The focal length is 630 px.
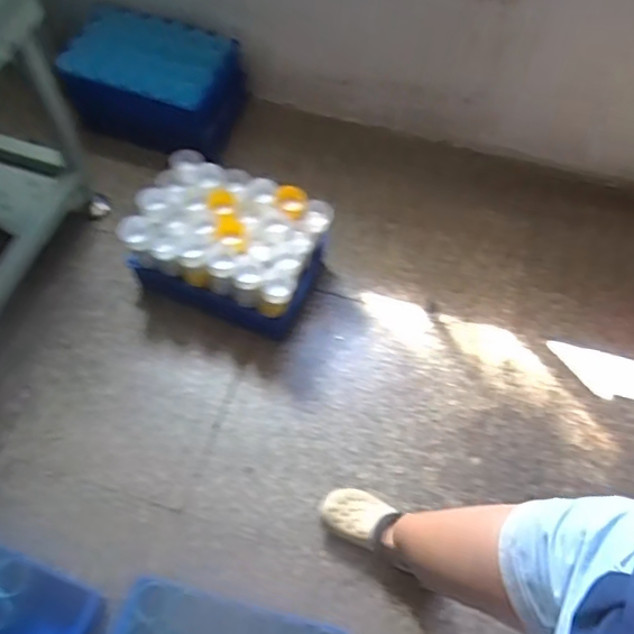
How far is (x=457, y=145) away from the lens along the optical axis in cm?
163.7

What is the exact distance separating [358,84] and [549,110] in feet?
1.533

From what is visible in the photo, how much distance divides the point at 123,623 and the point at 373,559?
46.9 centimetres

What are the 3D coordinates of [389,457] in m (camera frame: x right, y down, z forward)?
(0.155, 0.298, 1.316)

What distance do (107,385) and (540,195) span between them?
1.132 meters

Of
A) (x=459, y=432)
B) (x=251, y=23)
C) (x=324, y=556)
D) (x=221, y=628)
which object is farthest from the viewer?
(x=251, y=23)

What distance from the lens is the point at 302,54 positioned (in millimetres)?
1555

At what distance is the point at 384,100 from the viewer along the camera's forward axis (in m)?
1.612

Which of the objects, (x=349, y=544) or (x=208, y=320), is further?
(x=208, y=320)

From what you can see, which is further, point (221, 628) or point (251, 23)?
point (251, 23)

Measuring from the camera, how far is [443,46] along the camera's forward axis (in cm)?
144.1

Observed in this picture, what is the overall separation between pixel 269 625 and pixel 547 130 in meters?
1.242

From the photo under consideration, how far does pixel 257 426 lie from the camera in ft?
4.427

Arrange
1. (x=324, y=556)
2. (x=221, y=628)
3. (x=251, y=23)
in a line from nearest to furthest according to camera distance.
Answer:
(x=221, y=628) → (x=324, y=556) → (x=251, y=23)

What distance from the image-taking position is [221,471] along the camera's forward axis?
4.240 ft

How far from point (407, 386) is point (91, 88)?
1015 millimetres

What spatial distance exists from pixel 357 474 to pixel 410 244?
0.594m

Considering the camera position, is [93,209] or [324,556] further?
[93,209]

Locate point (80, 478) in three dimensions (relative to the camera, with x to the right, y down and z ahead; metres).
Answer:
(-0.477, 0.326, 1.258)

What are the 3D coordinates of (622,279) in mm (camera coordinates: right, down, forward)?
(735, -89, 1499)

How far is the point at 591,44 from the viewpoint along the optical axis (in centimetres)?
130.8

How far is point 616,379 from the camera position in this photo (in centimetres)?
139.3

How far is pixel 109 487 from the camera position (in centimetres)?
124.7
